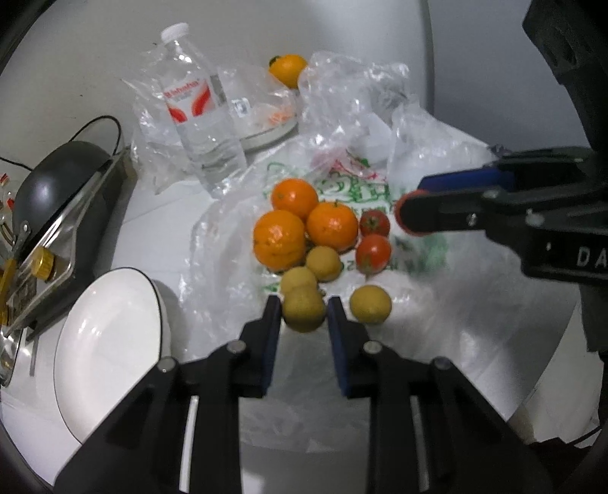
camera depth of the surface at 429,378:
6 cm
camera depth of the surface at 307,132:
24 cm
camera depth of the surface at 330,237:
17 cm
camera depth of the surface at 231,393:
6 cm
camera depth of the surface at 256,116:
32 cm
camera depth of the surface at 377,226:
17 cm
